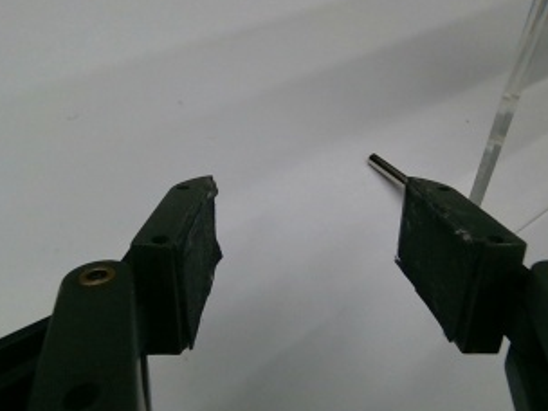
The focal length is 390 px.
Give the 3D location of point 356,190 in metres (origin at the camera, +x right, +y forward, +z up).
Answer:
(0.039, 0.186, 0.007)

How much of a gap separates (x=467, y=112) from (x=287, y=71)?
0.112 m

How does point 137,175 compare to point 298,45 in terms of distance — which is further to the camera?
point 298,45

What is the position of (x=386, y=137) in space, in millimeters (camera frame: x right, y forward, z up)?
(61, 210, 37)

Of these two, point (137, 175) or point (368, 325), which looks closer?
point (368, 325)

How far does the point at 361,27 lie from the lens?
11.22 inches

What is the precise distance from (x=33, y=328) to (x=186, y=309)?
2.7 cm

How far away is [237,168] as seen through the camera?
193 millimetres

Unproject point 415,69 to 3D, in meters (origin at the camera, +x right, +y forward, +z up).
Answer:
(0.093, 0.254, 0.089)

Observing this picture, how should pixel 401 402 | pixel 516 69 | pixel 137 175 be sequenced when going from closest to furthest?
pixel 401 402, pixel 137 175, pixel 516 69

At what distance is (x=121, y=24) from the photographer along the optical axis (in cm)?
27.4

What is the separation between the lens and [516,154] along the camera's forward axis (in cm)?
20.7

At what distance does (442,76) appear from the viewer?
25.1 cm

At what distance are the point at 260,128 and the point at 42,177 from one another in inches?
4.27

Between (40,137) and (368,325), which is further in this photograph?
(40,137)

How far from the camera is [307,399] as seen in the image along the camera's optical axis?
0.421 ft

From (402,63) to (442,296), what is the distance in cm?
21.1

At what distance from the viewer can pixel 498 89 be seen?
0.243 metres

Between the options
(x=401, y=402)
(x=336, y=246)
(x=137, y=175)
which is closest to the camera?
(x=401, y=402)

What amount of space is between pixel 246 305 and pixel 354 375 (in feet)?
0.151

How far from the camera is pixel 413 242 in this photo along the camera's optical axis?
0.328ft

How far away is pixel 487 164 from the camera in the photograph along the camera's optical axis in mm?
201
